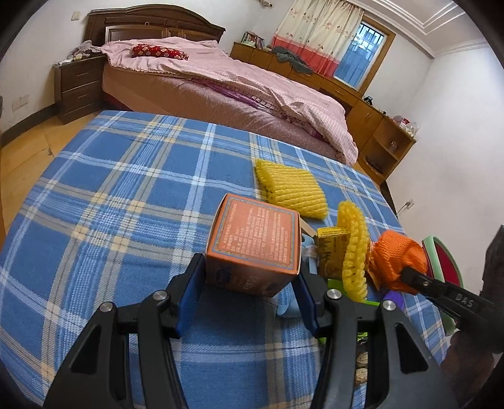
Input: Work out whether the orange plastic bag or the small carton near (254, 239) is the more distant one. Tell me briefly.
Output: I'd go with the orange plastic bag.
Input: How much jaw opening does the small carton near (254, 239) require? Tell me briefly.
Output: That'd be about 4.8 centimeters.
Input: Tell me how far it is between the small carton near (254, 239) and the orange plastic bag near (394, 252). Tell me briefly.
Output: Estimated: 17.0 centimeters.
